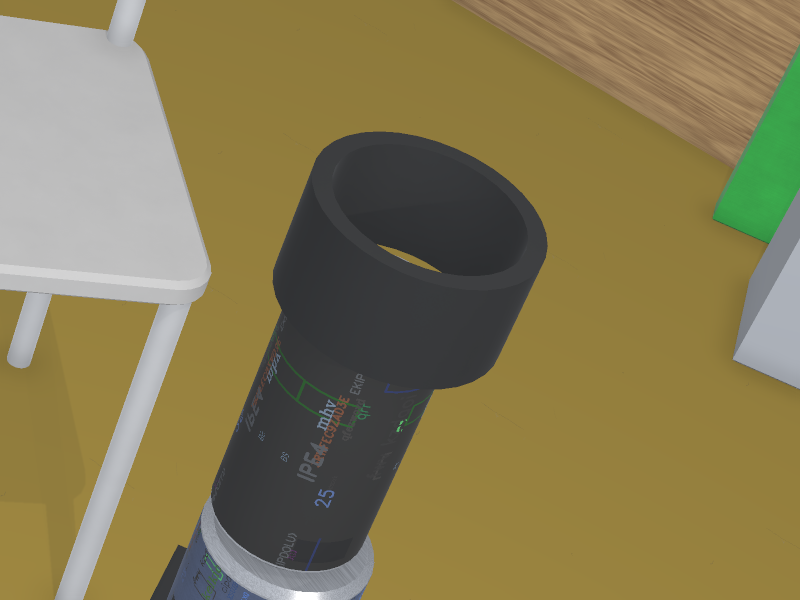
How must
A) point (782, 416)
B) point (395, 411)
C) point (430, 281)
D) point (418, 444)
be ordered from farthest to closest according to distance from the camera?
point (782, 416)
point (418, 444)
point (395, 411)
point (430, 281)

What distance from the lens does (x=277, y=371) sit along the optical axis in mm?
873

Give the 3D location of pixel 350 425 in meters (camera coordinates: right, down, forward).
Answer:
(-0.019, 0.047, 0.865)

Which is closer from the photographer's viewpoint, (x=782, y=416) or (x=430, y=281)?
(x=430, y=281)

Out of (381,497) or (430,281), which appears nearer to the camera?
(430,281)

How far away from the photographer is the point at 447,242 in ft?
2.91

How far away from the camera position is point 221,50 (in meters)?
3.36

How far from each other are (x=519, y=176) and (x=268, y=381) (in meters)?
2.51

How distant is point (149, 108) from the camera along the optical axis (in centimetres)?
234.0

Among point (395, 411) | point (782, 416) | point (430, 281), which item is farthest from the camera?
point (782, 416)

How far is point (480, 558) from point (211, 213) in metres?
0.64

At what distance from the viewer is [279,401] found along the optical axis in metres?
0.87

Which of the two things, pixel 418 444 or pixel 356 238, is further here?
pixel 418 444

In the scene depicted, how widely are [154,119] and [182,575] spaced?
142.6 cm

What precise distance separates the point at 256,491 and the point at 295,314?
9.5cm

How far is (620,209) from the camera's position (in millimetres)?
3391

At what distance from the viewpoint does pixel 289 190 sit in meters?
3.14

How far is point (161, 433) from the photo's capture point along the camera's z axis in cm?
267.0

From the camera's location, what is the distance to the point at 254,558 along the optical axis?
91.6cm

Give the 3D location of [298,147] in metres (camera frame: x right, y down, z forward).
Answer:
(-0.143, -0.215, 3.230)

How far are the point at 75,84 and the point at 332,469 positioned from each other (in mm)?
1508

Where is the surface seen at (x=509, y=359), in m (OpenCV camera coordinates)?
(0.144, 0.078, 3.010)

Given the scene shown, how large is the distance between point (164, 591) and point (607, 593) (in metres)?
1.63
